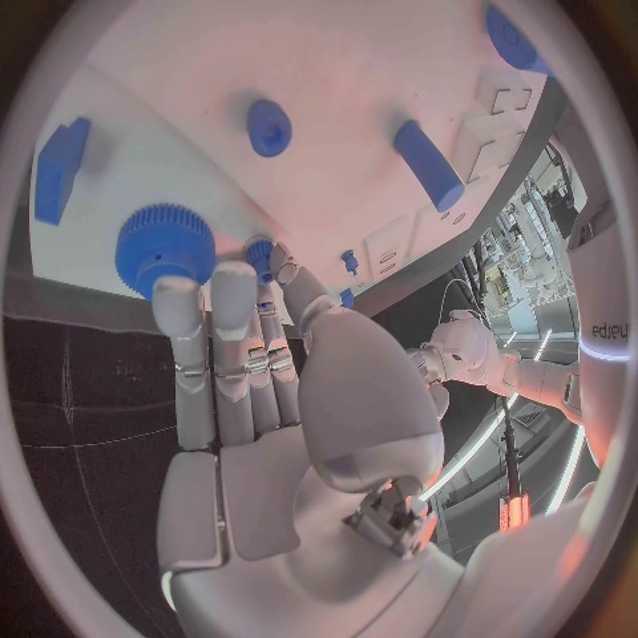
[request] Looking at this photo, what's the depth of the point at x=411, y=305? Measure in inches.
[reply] 29.0 inches.
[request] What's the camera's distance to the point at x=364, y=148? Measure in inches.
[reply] 3.1 inches.
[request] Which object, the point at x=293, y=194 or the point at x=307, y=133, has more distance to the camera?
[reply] The point at x=293, y=194.
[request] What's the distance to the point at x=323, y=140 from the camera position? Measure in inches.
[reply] 2.8 inches.
